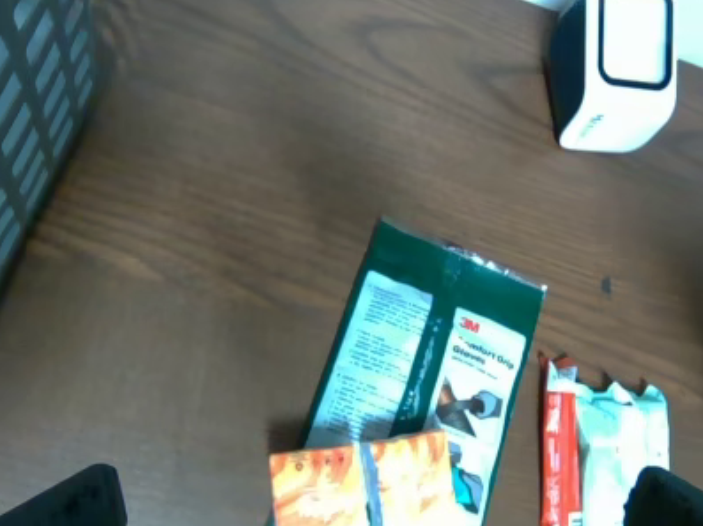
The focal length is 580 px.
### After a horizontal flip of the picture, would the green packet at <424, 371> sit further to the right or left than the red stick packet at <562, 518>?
Right

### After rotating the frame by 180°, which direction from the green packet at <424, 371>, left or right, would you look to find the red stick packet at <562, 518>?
Left

